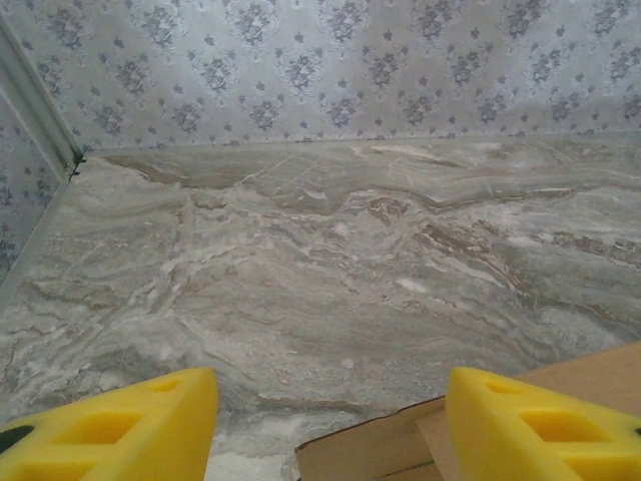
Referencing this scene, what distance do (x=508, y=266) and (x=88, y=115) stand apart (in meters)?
0.61

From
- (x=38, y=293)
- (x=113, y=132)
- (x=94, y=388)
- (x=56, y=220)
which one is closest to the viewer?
(x=94, y=388)

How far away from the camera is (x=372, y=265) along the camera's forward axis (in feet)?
1.47

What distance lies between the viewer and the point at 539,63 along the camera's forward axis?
21.68 inches

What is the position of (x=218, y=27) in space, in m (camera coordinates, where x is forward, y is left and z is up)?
(0.493, 0.135, 0.270)

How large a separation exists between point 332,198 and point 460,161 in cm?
20.2

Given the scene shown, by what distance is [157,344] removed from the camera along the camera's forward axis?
15.18 inches

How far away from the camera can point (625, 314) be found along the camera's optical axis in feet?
1.33

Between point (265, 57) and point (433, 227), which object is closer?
point (433, 227)

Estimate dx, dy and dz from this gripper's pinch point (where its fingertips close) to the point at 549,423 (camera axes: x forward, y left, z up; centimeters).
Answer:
(-2.2, -4.0, 0.2)

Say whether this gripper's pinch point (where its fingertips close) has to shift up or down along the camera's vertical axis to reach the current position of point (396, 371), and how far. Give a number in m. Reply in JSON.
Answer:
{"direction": "down", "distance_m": 0.087}

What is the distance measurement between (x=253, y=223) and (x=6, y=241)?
12.48 inches

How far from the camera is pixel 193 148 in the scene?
593 mm

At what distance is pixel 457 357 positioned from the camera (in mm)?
376

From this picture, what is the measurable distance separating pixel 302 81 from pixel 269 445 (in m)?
0.46

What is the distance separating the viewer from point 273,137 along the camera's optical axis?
0.62 m

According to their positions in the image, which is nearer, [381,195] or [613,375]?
[613,375]

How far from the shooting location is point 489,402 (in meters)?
0.07

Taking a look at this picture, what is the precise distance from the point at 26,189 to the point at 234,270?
0.34m

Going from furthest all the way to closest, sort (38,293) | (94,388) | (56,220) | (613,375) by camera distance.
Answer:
(56,220), (38,293), (94,388), (613,375)

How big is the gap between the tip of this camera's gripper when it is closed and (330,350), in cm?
29.7

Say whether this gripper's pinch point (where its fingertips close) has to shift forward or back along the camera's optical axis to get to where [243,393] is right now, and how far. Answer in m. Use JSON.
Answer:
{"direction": "forward", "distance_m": 0.262}

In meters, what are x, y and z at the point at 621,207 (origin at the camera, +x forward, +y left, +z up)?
(0.506, -0.386, 0.043)

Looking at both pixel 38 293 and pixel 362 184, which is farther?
pixel 362 184

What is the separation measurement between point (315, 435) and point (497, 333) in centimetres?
20.4

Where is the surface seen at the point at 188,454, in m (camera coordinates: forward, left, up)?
(0.078, 0.027, -0.043)

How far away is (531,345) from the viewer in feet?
1.26
